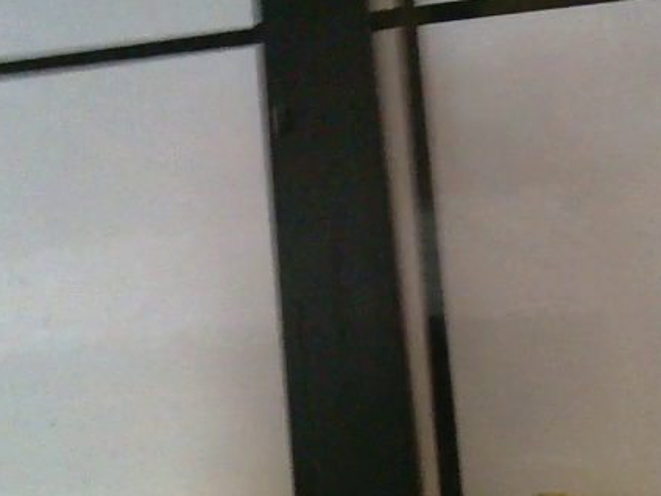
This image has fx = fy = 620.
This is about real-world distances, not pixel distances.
Question: How distant is the spot at pixel (431, 85) from the spot at pixel (591, 449)?
Answer: 2.8 inches

Question: How far is the spot at pixel (0, 60) from where the picture was taken?
Answer: 5.2 inches

Question: how far is it the spot at pixel (194, 175) to the spot at pixel (183, 198)
Answer: 0.2 inches

Question: In three-dimensional space, how far apart are the spot at pixel (404, 50) and the spot at pixel (128, 474)?
Answer: 3.6 inches

